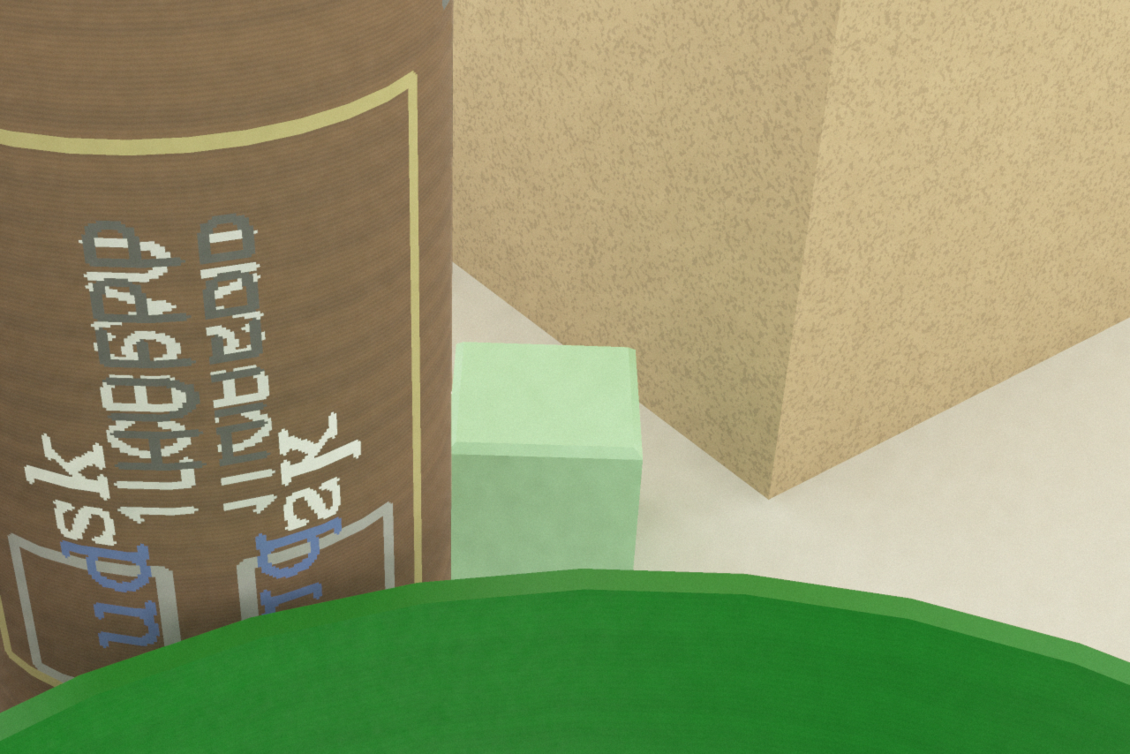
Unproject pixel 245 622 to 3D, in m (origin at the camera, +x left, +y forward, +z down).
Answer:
(0.030, 0.155, 0.023)

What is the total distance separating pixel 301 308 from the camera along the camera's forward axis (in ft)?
0.475

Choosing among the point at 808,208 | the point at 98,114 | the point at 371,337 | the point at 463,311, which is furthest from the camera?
the point at 463,311

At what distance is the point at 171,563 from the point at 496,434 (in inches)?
3.46

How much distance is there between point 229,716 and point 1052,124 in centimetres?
17.8

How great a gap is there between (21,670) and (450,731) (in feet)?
0.151

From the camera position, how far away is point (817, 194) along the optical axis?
0.794 feet

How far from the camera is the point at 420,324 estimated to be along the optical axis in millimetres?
159

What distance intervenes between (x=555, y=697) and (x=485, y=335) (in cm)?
15.2

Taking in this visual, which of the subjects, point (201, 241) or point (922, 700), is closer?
point (201, 241)

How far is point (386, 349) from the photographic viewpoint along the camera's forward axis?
15.5cm

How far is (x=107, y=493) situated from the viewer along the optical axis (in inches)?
5.95

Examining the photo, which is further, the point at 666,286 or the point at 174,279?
the point at 666,286

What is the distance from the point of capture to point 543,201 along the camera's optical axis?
0.978 feet

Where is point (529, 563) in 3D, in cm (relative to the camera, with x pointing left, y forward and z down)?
(0.5, 24.9, 2.8)

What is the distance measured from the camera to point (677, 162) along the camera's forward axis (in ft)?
0.866

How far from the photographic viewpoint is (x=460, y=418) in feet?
0.793
